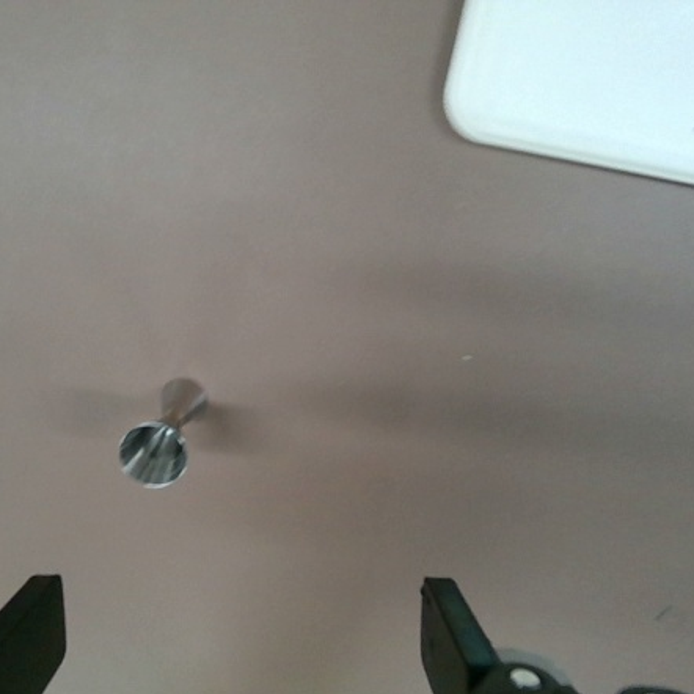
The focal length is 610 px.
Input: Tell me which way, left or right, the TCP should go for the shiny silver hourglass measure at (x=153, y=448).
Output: For the shiny silver hourglass measure at (x=153, y=448), it's left.
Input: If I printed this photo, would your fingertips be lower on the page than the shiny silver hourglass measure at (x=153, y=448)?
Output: Yes.
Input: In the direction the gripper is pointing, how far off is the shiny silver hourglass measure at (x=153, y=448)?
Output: I'd say 0.261 metres.
